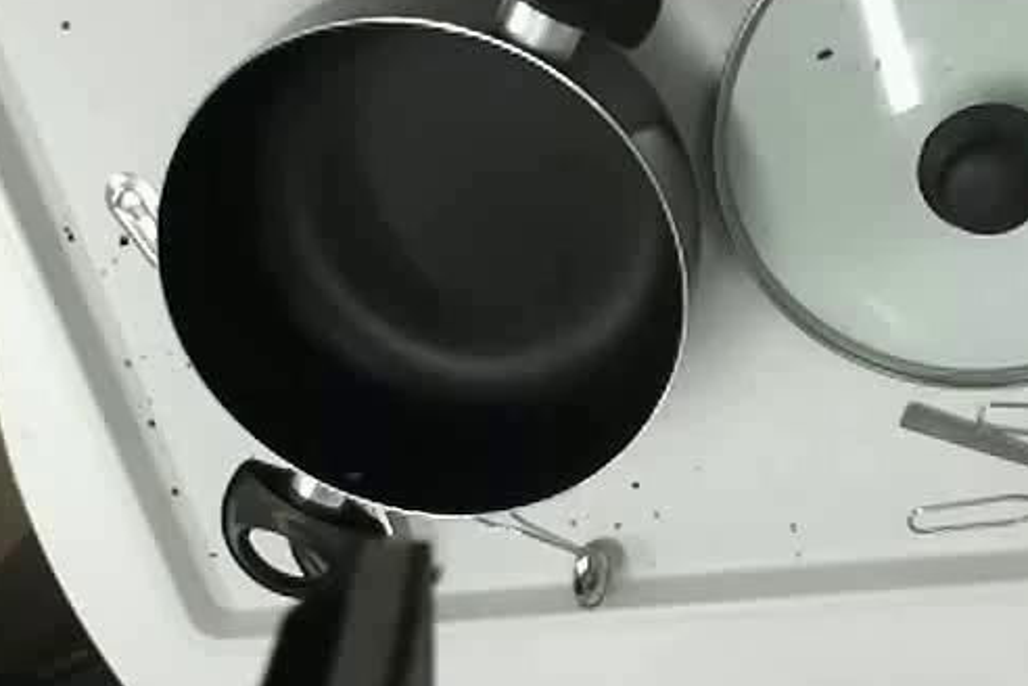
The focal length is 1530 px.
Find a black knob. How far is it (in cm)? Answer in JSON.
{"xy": [987, 157], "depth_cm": 64.6}
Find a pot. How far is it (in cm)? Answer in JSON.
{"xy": [431, 210], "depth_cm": 78.4}
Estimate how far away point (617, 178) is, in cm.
75.1
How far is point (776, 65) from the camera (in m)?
0.703
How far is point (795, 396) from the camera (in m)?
0.802
